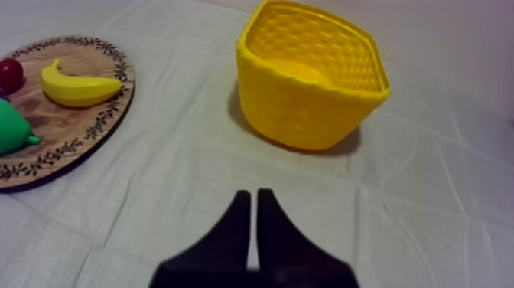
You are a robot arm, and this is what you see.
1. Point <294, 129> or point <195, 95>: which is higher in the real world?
point <294, 129>
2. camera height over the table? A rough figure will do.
approximately 0.26 m
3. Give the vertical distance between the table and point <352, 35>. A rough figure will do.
approximately 0.09 m
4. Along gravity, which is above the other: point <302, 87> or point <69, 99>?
point <302, 87>
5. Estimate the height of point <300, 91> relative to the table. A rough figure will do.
approximately 0.09 m
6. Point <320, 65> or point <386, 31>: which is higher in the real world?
point <386, 31>
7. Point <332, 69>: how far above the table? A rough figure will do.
approximately 0.02 m
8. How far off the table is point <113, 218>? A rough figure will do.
approximately 0.00 m
